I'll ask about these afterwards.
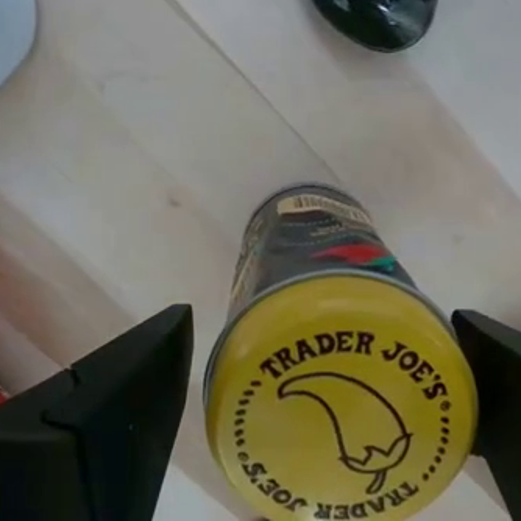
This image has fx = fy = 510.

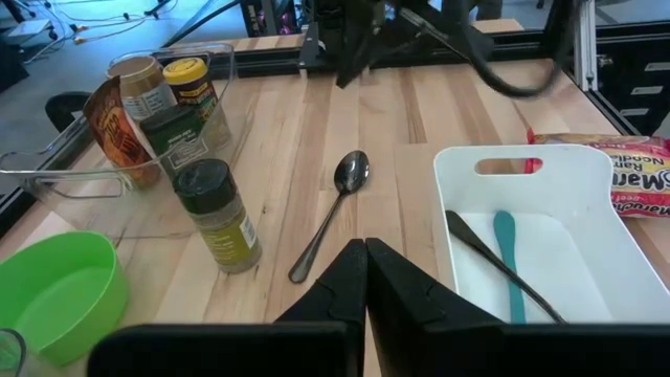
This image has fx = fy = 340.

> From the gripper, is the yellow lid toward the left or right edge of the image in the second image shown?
left
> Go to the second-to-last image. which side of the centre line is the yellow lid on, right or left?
right
